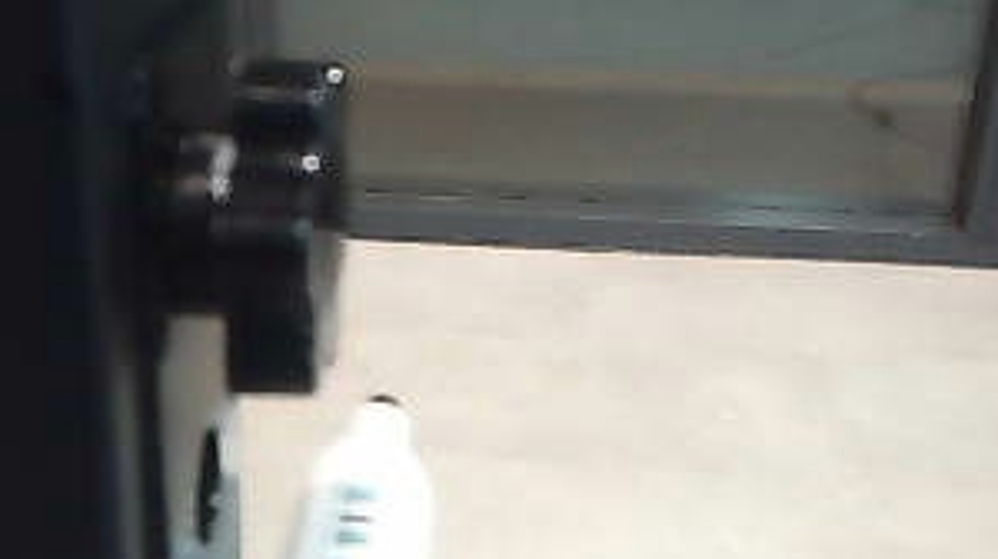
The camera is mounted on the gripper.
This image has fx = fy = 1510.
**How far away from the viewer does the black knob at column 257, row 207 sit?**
3.7 inches

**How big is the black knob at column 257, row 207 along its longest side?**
0.9 inches

